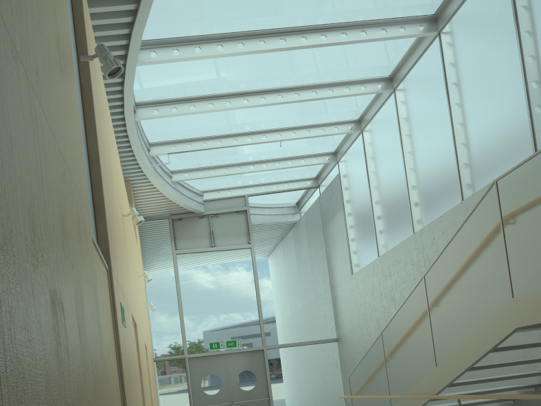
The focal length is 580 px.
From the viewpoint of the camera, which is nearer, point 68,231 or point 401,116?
point 68,231

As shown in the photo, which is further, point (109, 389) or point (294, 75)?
point (294, 75)

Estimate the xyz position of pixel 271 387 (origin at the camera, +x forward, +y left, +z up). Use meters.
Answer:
(14.01, -0.03, -4.53)

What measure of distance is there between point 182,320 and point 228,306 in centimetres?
119

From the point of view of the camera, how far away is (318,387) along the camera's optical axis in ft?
46.6

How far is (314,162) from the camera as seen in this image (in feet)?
46.6

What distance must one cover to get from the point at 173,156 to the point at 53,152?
1087 cm

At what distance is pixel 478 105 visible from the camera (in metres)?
8.40

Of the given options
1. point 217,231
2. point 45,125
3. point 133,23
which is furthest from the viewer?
point 217,231

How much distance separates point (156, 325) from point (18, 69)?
43.1 ft

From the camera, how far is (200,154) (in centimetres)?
1287

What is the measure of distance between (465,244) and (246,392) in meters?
9.65

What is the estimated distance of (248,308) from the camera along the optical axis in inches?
574

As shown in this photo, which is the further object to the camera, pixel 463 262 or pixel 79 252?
pixel 463 262

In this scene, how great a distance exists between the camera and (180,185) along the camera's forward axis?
46.2 feet

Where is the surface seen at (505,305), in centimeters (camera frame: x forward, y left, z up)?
(490, -198, -85)

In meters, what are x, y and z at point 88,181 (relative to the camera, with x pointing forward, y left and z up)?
(3.71, 1.12, 0.12)

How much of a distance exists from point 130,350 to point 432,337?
3327mm

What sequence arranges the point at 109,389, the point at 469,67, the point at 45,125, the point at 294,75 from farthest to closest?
the point at 294,75 > the point at 469,67 > the point at 109,389 > the point at 45,125

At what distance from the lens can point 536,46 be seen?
7256 millimetres

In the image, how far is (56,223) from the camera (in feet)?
5.69

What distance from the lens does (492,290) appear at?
513 centimetres

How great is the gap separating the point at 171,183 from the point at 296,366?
5.36 meters
